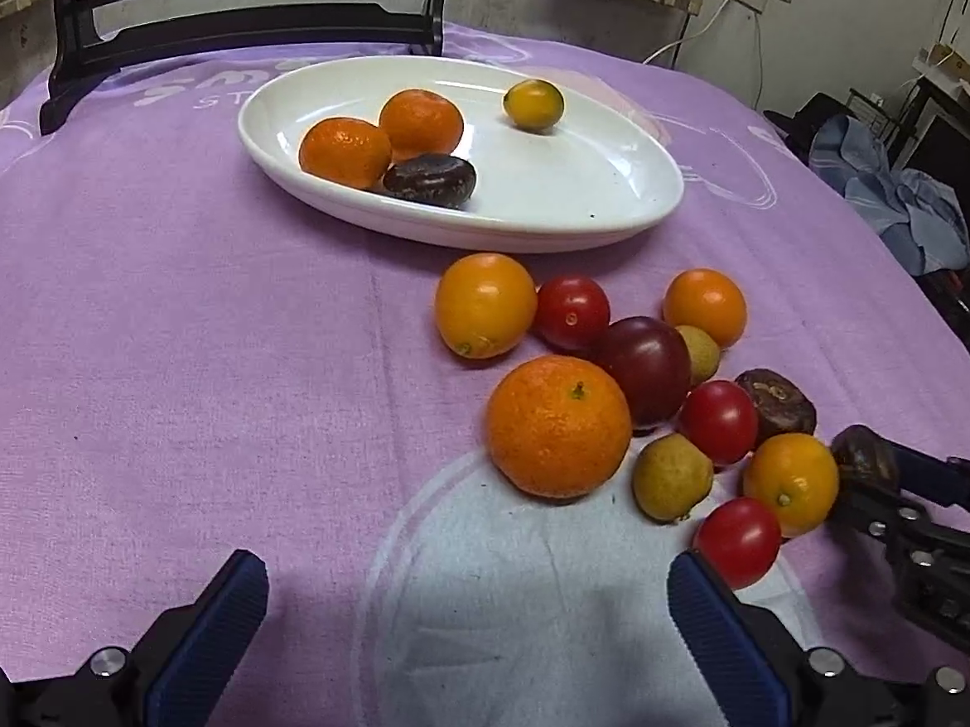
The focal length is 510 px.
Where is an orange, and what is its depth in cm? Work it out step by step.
Position in the image: (558, 419)
Edges: (485, 427), (630, 427)
Span in the image = 630 - 485 = 145 px
True span: about 4.3 cm
Distance from the camera = focal length * true span / span in the image = 510 * 4.3 / 145 = 15.1 cm
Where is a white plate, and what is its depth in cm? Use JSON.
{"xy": [586, 183], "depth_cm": 27.8}
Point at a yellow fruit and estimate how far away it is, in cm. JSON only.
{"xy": [536, 105], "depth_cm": 29.5}
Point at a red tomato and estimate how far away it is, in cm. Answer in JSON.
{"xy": [738, 538], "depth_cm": 13.5}
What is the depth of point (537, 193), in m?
0.260
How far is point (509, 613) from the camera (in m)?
0.134
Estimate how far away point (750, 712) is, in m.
0.066
